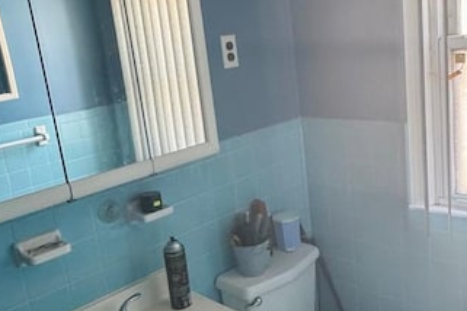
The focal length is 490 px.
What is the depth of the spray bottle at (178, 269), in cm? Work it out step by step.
Edge pixels: (172, 236), (181, 310)
Physical size ≈ 23.1 cm
Size in pixels = √((181 − 172)² + (310 − 236)²) = 75 px
Distance from the camera = focal length × physical size / size in pixels = 490 × 23.1 / 75 = 150.9 cm
